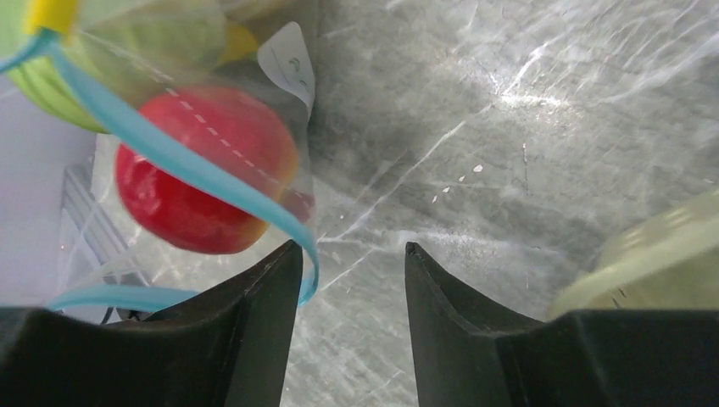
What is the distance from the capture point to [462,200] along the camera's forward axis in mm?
194

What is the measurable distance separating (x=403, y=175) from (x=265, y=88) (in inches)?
3.52

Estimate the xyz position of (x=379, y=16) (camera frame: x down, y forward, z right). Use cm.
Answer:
(-10.4, 20.5, 0.7)

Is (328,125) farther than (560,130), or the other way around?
(328,125)

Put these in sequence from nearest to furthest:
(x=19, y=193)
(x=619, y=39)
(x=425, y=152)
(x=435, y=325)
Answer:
1. (x=435, y=325)
2. (x=619, y=39)
3. (x=425, y=152)
4. (x=19, y=193)

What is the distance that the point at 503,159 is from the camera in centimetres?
17.9

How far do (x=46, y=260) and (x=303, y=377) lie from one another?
21.17 inches

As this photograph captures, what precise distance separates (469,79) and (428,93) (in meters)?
0.02

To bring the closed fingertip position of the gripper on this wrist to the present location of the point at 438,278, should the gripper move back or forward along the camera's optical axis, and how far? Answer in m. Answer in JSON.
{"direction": "back", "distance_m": 0.048}

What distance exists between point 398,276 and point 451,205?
0.188 ft

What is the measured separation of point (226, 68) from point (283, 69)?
0.122ft

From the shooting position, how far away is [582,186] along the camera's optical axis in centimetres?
16.1

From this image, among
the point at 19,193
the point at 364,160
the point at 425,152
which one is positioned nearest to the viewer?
the point at 425,152

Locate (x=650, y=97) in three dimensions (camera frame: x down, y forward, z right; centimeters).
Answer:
(-4.1, 14.3, 11.2)

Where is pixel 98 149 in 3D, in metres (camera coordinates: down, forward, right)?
(-0.065, 0.451, -0.331)

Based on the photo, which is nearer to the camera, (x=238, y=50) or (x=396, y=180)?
(x=238, y=50)

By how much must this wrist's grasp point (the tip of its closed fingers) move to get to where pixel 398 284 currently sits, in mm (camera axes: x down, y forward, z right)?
(32, 76, 25)

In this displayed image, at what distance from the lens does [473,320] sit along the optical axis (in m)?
0.07

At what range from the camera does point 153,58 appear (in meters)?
0.15

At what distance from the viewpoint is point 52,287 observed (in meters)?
0.61

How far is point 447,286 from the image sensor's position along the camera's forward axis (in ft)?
0.32

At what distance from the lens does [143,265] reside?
424 mm

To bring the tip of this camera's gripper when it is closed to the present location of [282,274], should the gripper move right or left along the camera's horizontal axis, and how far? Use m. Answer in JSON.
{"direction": "left", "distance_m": 0.020}

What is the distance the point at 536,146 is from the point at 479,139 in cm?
2.7

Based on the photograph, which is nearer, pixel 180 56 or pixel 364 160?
pixel 180 56

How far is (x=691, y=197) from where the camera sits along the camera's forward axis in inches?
5.49

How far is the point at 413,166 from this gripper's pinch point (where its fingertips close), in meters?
0.08
